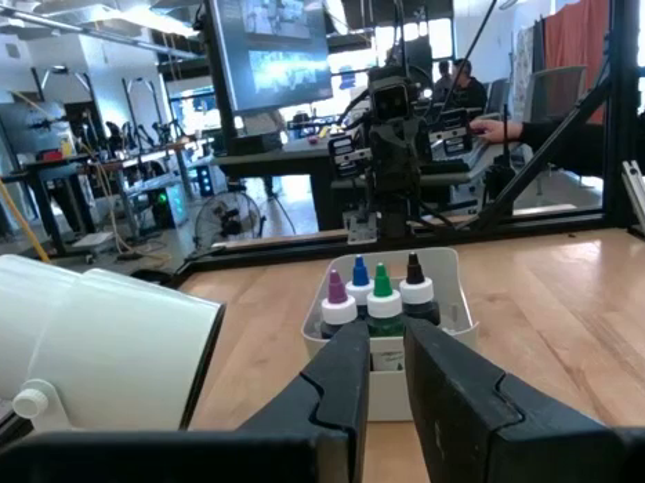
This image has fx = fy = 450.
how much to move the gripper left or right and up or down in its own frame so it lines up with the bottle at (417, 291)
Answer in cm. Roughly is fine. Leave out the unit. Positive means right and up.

[5, -10]

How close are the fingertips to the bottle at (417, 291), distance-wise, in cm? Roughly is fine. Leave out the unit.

26

